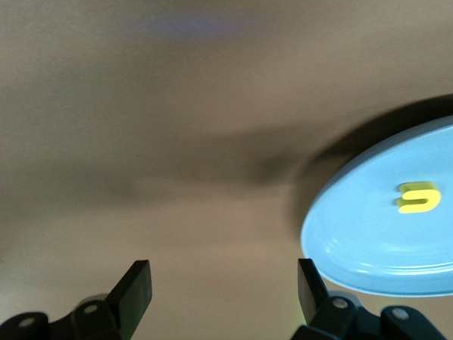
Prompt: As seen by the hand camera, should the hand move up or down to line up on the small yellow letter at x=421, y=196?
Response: Up

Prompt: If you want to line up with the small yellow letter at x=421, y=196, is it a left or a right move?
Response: Right

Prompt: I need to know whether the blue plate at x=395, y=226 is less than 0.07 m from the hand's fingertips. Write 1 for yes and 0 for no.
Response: 0

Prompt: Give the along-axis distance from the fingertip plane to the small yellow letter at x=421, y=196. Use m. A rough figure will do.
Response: 0.03 m

